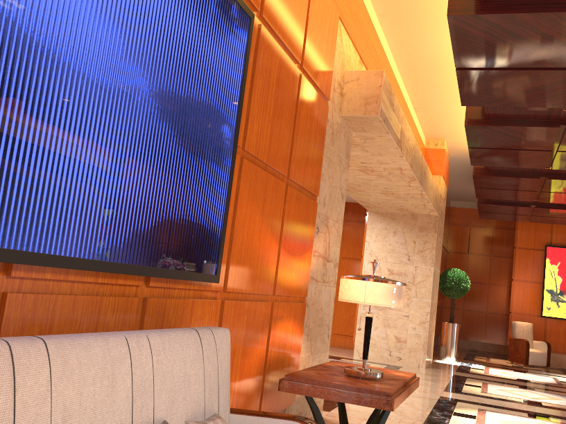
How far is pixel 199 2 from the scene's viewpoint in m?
2.74

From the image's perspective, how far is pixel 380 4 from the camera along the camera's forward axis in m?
6.40

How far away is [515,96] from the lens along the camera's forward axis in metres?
6.07

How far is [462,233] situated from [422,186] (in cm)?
966

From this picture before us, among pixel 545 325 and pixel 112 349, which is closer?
pixel 112 349

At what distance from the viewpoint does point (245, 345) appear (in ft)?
12.1

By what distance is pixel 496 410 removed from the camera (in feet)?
23.7

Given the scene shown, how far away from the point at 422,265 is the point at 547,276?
5.26 m

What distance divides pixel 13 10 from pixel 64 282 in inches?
35.8

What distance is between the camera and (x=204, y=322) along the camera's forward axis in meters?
3.15

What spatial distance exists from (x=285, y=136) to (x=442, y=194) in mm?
8048

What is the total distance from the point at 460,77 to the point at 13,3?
15.5 feet

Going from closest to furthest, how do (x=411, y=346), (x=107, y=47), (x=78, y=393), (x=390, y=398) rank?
(x=78, y=393)
(x=107, y=47)
(x=390, y=398)
(x=411, y=346)

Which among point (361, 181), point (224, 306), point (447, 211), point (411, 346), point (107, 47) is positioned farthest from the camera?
point (447, 211)

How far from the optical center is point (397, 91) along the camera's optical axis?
319 inches

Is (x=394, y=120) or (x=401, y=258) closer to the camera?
(x=394, y=120)

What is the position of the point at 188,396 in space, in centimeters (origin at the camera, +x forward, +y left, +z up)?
(237, 36, -71)

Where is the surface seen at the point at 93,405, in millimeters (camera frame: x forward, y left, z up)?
(1832, 558, -573)

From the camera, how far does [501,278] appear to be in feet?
56.3

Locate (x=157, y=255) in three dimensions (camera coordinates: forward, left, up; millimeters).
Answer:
(2566, 523, -183)

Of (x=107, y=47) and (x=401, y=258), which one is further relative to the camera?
(x=401, y=258)

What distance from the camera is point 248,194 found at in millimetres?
3563

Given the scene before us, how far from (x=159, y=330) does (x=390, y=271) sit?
934cm
